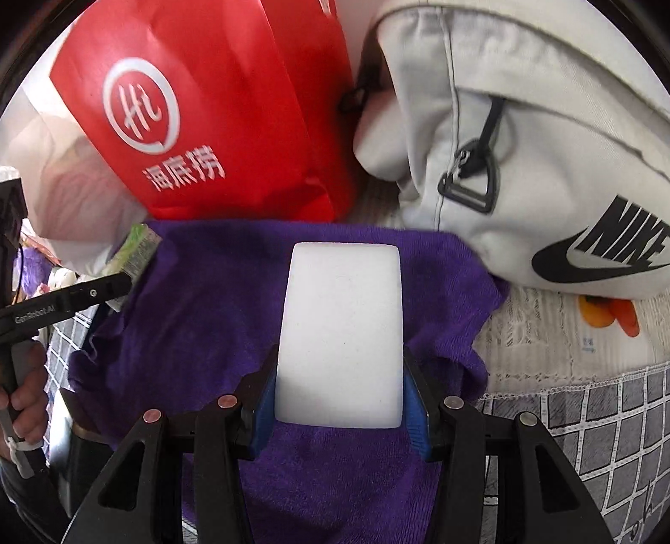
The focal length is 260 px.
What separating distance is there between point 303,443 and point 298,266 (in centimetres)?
10.1

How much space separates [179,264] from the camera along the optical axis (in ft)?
0.747

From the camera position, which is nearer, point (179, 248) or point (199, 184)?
point (199, 184)

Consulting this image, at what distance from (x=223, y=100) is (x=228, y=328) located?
0.507 feet

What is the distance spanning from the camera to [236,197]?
182 mm

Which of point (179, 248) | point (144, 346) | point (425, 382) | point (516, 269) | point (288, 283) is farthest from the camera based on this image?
point (179, 248)

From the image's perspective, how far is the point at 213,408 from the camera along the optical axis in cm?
6.7

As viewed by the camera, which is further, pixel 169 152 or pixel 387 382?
pixel 169 152

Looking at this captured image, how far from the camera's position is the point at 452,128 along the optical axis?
0.375 ft

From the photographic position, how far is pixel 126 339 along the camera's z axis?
200 millimetres

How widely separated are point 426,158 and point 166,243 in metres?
0.246

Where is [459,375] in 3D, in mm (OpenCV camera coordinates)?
(58, 47, 105)

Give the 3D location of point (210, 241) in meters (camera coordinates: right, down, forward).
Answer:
(-0.107, -0.028, 0.208)

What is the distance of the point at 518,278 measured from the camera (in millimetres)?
141

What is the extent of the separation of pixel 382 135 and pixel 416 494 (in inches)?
7.84

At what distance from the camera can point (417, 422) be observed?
71 millimetres

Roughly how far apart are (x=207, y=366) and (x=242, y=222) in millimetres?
112

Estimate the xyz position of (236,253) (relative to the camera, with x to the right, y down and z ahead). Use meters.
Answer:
(-0.080, -0.016, 0.202)

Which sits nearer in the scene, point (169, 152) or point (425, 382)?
point (425, 382)

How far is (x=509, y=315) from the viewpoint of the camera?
14.7 centimetres

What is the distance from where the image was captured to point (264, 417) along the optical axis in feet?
0.240

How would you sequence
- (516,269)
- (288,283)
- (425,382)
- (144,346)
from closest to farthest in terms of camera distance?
1. (425,382)
2. (288,283)
3. (516,269)
4. (144,346)

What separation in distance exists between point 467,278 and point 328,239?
88 millimetres
